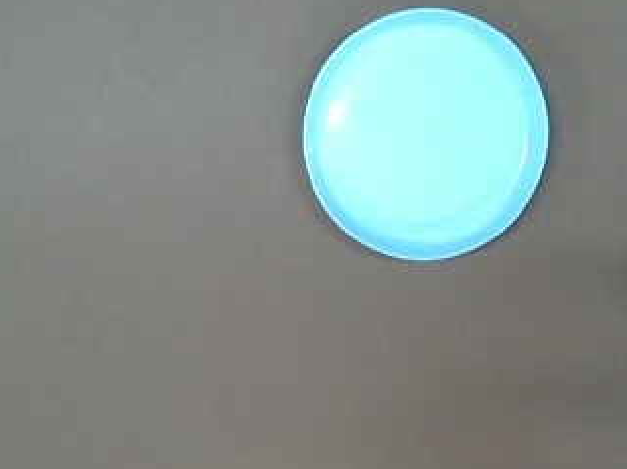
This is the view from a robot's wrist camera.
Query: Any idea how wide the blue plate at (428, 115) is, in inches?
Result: Just about 7.3 inches.
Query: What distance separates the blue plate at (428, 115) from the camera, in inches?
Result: It's 23.1 inches away.
